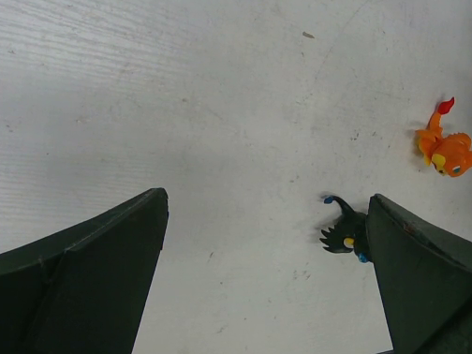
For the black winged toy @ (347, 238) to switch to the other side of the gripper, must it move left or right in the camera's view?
Left.
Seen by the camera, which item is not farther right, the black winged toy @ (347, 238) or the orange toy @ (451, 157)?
The black winged toy.
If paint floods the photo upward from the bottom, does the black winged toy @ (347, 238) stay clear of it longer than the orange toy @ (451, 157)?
No.
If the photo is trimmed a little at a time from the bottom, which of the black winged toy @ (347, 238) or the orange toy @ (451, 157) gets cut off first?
The black winged toy.
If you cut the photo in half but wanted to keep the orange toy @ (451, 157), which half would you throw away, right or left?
Left.
